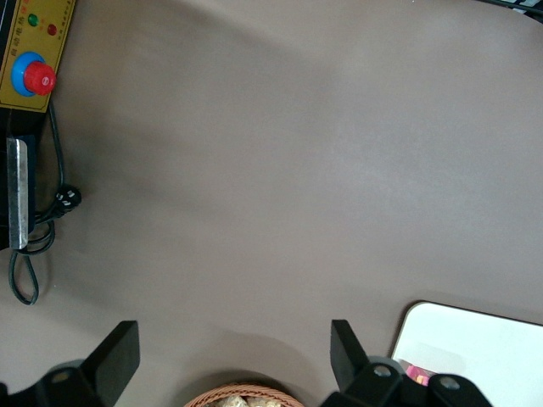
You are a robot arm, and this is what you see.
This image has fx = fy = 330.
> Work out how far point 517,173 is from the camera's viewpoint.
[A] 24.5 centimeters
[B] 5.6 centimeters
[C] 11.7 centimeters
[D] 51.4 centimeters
D
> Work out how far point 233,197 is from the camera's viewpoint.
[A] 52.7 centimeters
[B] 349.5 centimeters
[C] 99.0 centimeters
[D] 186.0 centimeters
A
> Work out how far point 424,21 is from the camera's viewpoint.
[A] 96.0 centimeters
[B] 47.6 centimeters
B
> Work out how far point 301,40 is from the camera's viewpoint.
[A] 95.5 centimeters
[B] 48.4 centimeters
B
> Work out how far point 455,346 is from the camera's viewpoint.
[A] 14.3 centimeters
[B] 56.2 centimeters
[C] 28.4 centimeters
B
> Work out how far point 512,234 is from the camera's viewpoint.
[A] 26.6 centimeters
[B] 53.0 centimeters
B
